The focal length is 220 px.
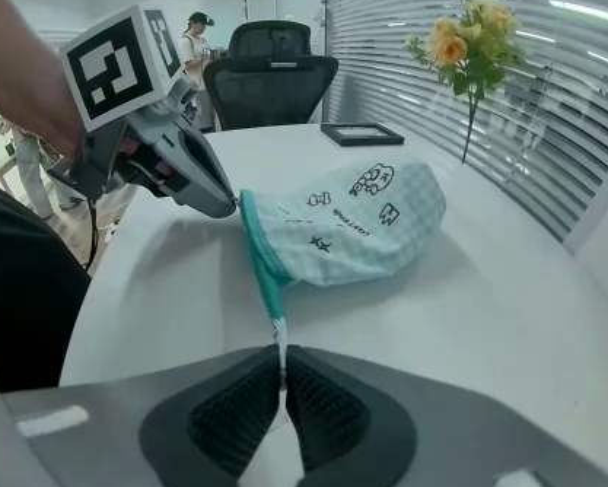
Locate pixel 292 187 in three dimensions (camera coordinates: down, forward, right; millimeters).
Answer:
(-77, 296, -15)

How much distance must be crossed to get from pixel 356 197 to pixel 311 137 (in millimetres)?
306

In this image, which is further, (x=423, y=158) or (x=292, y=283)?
(x=423, y=158)

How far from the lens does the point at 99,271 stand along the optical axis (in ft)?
0.568

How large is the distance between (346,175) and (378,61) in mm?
667

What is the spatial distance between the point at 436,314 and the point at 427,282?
33 millimetres

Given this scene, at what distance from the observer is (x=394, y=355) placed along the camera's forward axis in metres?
0.144

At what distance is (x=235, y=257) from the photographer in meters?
0.202

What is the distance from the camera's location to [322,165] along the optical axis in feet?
1.151

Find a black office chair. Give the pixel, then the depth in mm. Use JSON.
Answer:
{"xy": [269, 67], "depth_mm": 646}

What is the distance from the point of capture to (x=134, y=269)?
0.596ft

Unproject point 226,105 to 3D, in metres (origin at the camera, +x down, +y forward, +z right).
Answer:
(-0.553, 0.764, -0.302)

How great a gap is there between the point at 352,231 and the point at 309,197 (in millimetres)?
70

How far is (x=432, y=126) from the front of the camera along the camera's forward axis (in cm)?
48.8

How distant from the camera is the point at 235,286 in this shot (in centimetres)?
18.0

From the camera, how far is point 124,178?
159 millimetres

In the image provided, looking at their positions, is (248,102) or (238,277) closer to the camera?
(238,277)

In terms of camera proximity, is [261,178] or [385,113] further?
[385,113]
